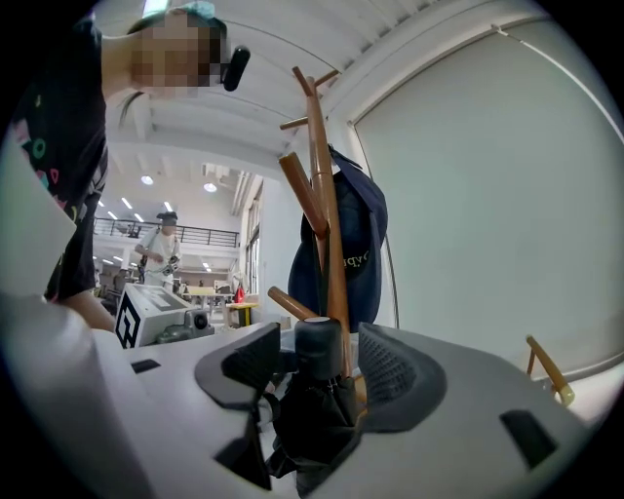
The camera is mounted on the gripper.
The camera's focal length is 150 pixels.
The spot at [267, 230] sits 2.66 m from the camera.
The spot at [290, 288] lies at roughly 0.22 m from the camera.
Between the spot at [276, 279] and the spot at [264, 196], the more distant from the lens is the spot at [264, 196].
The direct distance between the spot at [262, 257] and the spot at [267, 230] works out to 0.56 m.
